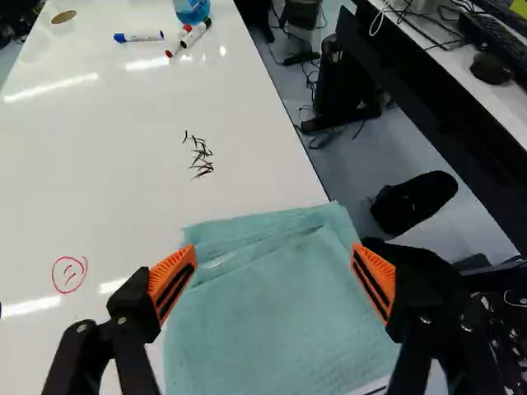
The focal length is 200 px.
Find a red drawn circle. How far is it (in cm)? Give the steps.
Pixel: (70, 274)
Edge pixels: (69, 256), (69, 293)
Span in pixels = 293 - 256 = 37 px
Actual span: about 4.8 cm
Depth = focal length * actual span / span in pixels = 200 * 4.8 / 37 = 25.9 cm
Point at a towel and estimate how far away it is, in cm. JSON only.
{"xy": [276, 309], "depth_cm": 21.7}
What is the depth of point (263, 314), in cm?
21.5
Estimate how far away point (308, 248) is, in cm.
23.9
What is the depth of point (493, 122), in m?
0.364
